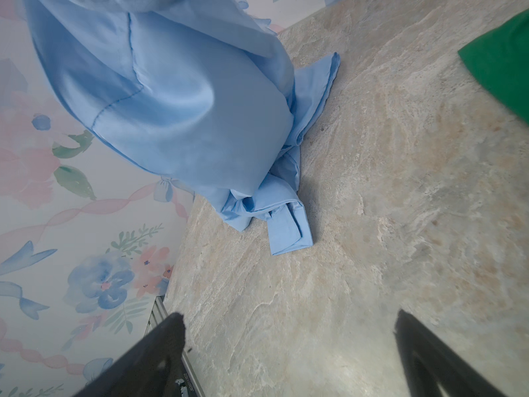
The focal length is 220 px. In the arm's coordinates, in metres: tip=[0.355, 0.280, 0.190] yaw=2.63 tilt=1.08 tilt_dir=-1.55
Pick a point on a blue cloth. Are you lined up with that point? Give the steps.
Blue cloth: at (184, 87)
Spot straight below the gripper: (413, 308)
Offset right in the image ≈ -0.107 m
Offset up in the image ≈ 0.182 m
Image right, in the arm's axes = (cos(yaw), sin(yaw)) = (cos(2.63), sin(2.63)) = (-0.872, 0.490)
Image up, in the arm's axes = (-sin(yaw), cos(yaw)) = (-0.490, -0.872)
Move = offset right * image right + offset up * image up = -0.107 * (-0.872, 0.490) + 0.182 * (-0.490, -0.872) = (0.004, -0.211) m
Target = tip + move = (0.355, 0.280) + (0.004, -0.211) = (0.359, 0.069) m
Length of the move = sqrt(0.004^2 + (-0.211)^2) = 0.211 m
Lined up (within 0.02 m)? 0.211 >= 0.02, so no
